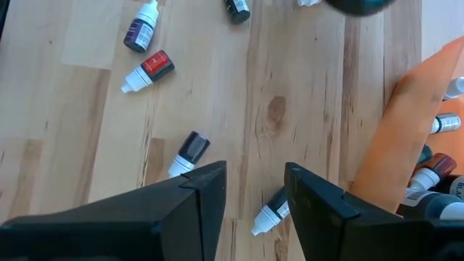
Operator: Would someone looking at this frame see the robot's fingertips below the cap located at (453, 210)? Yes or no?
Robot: No
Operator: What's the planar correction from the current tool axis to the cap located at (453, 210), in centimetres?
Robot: Right 11.6cm; down 3.6cm
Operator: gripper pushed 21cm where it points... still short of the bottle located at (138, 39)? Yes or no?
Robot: No
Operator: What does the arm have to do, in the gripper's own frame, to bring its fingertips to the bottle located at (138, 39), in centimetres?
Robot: Left 9.4cm; up 5.9cm; forward 11.4cm
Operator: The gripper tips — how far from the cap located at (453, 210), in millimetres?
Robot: Approx. 122mm
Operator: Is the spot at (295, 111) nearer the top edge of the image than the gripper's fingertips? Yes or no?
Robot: Yes
